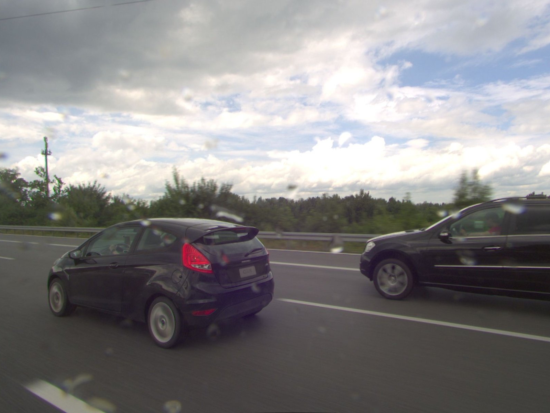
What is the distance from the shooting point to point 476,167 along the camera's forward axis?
1712 cm

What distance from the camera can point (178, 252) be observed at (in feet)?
15.2

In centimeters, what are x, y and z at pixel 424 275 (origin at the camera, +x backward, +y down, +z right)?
(-563, 114, 256)

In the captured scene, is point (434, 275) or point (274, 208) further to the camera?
point (274, 208)

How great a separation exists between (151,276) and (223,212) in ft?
77.2

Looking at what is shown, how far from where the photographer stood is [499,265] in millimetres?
4998

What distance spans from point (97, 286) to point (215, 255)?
1.72 metres

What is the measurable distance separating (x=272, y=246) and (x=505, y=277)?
3943 millimetres

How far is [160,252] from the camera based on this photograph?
14.6 feet

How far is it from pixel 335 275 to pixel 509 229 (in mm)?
4128

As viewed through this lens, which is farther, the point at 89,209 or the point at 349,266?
the point at 89,209

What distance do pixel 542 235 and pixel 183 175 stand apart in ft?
78.8

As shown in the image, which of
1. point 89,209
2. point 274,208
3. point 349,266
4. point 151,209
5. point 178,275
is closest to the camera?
point 178,275

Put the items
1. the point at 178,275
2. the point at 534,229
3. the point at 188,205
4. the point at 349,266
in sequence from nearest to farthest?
the point at 178,275
the point at 534,229
the point at 349,266
the point at 188,205

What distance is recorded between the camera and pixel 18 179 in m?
74.8

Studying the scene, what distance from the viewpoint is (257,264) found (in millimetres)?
3325

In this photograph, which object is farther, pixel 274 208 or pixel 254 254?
pixel 274 208

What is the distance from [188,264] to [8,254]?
45.9 feet

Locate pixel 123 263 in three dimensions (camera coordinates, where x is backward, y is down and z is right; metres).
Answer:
(-4.34, 0.69, -1.90)

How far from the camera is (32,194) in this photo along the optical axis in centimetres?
6087

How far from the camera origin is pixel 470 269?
528cm

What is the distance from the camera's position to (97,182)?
135 feet

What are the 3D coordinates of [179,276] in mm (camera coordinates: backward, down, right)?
(-3752, 736, -1048)
